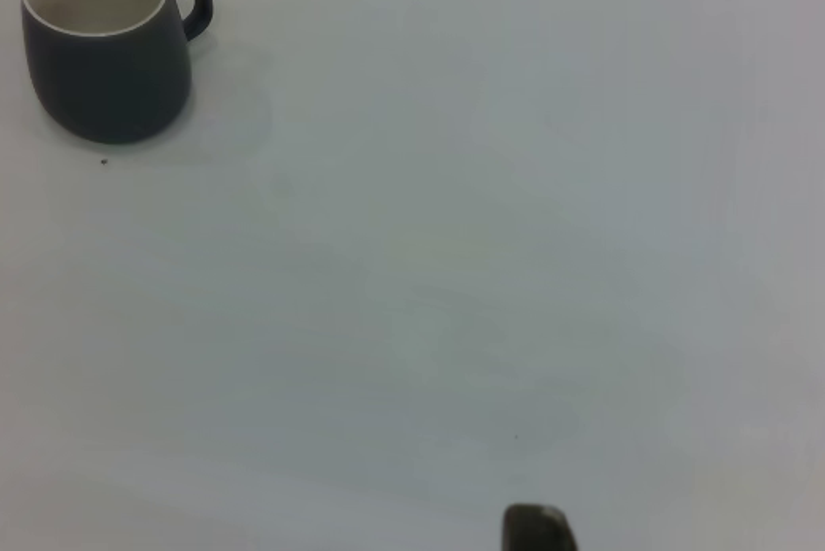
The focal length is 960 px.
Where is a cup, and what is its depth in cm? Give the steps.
Pixel: (107, 34)
Edges: (26, 42), (186, 42)
Size in the image = 186 - 26 = 160 px
True size ≈ 8.9 cm
Depth = focal length * true size / size in the image = 960 * 8.9 / 160 = 53.4 cm
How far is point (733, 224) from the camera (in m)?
0.593
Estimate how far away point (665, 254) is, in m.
0.579
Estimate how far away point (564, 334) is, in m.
0.545
